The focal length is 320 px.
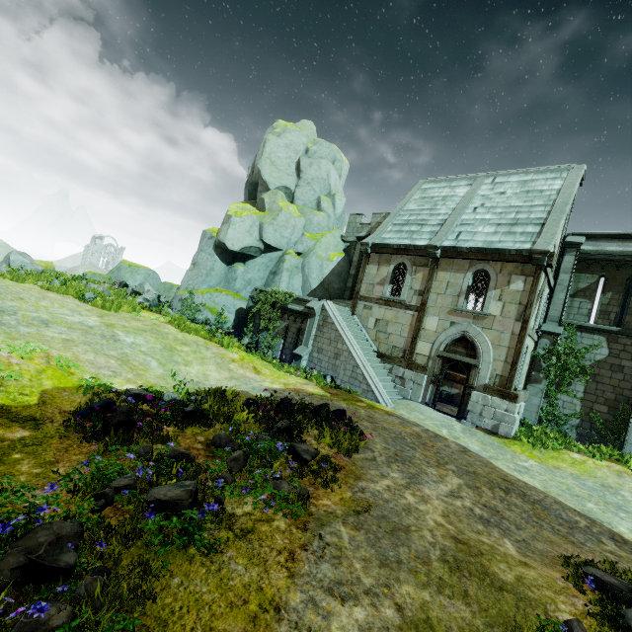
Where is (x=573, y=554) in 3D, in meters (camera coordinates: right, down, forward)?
(4.42, 4.09, 5.43)

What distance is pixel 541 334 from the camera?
51.4 ft

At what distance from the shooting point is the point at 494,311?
13.5 meters

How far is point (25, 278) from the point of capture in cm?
1262

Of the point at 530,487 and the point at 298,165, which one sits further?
the point at 298,165

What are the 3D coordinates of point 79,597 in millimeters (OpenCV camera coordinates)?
(-1994, 2377, 2664)

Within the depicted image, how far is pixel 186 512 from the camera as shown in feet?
12.8

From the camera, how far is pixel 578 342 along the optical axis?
15180mm

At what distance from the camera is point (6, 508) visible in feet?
11.1

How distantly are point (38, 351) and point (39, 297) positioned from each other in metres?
4.62

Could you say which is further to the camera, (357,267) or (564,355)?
(357,267)

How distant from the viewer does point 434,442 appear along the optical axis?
9875 mm

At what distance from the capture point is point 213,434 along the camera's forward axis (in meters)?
6.58

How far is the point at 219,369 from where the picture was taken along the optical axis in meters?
11.8

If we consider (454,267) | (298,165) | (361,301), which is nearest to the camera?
(454,267)

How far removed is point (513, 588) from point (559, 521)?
12.3 ft

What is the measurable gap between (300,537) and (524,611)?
105 inches

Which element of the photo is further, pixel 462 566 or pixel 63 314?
pixel 63 314

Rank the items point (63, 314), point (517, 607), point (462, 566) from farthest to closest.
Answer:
point (63, 314)
point (462, 566)
point (517, 607)

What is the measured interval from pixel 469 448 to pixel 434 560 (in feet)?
22.0

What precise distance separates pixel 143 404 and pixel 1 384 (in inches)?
95.7

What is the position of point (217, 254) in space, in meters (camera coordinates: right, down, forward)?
(-6.77, -4.25, 21.78)

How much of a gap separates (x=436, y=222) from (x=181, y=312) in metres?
16.2
